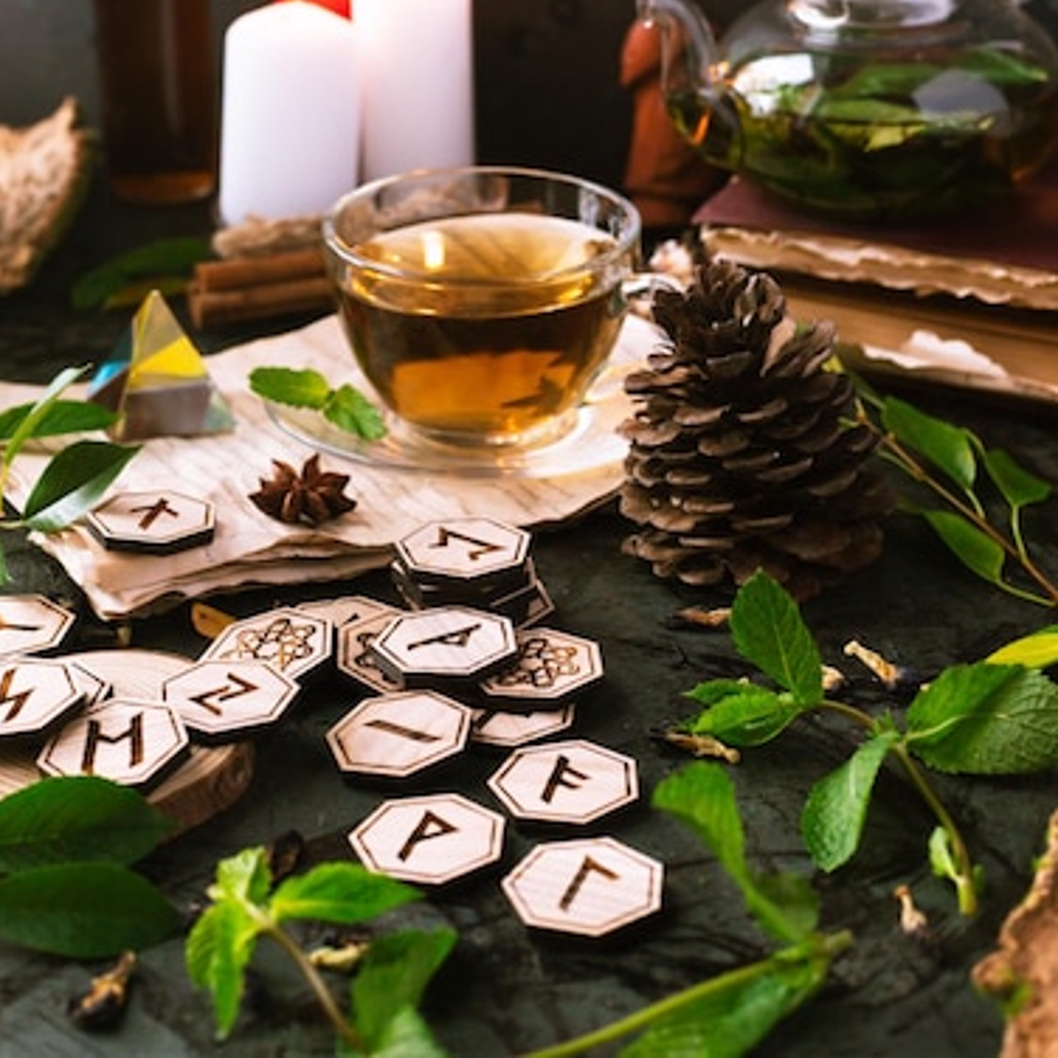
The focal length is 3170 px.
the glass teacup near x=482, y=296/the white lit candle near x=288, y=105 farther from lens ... the white lit candle
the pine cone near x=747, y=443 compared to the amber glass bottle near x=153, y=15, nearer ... the pine cone
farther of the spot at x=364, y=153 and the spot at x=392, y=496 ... the spot at x=364, y=153
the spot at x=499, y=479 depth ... 1.06 meters
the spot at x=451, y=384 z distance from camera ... 1.06 meters
